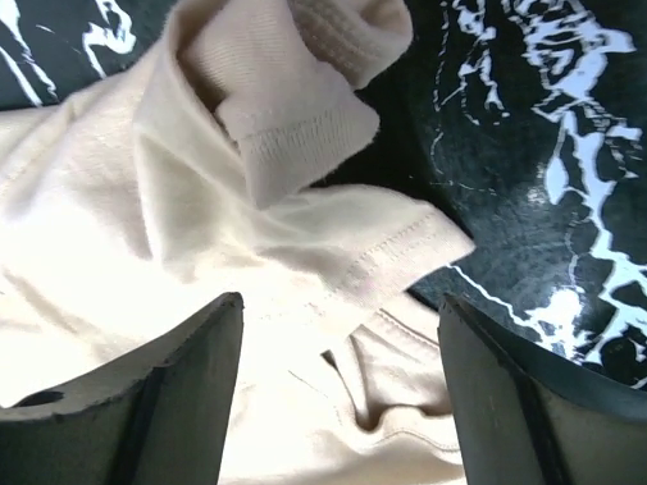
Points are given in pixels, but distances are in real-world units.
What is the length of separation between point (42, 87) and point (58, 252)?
0.060 metres

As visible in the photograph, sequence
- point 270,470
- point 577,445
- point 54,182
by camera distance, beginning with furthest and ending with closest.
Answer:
point 270,470 → point 54,182 → point 577,445

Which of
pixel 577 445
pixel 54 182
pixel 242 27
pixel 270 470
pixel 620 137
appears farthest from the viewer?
pixel 270 470

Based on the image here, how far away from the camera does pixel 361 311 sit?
0.188 metres

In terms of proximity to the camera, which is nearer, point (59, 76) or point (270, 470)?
point (59, 76)

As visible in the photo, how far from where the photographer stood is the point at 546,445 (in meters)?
0.070

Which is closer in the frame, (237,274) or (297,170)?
(297,170)

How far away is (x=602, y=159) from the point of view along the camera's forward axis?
0.146 m

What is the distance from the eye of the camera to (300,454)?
0.857ft

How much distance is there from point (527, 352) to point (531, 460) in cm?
2.5

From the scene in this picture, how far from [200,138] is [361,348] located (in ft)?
0.415

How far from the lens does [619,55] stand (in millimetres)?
129

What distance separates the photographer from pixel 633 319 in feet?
0.569

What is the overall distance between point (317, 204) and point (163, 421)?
80mm

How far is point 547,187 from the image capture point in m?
0.155

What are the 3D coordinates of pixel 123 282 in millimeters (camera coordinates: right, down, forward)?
(-75, 15, 192)

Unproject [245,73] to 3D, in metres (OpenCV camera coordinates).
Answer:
(-0.016, -0.035, 0.104)

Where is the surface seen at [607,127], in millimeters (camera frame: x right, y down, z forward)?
(82, -33, 140)

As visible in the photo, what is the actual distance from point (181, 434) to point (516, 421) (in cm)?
6.1

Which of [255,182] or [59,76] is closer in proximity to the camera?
[255,182]

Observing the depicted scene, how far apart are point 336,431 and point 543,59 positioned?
0.624ft

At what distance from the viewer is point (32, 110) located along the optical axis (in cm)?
18.9

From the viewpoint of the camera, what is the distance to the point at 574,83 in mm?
136
